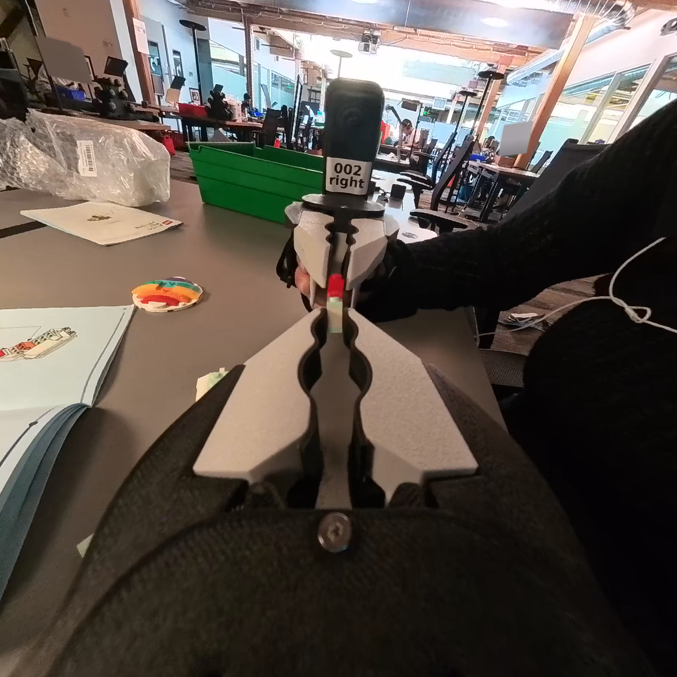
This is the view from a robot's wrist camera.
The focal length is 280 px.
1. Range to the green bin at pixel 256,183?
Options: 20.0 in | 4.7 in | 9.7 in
20.0 in
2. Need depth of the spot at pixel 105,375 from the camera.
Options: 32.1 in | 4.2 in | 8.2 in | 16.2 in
8.2 in
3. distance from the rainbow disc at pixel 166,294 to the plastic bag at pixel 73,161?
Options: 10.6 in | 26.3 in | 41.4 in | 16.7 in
16.7 in
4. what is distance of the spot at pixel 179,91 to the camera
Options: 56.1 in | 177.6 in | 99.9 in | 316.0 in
177.6 in
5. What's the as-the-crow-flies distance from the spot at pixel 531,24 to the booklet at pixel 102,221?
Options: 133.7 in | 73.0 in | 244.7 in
244.7 in
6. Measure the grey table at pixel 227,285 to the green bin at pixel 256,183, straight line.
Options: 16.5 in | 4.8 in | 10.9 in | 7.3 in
10.9 in
